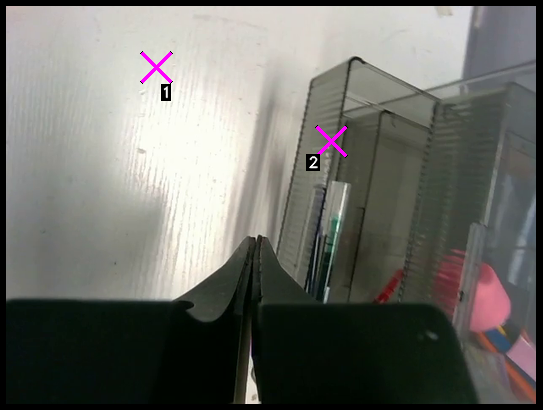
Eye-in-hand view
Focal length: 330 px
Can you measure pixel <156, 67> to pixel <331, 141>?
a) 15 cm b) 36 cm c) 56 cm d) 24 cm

a

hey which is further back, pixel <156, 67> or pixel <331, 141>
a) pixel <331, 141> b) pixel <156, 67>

b

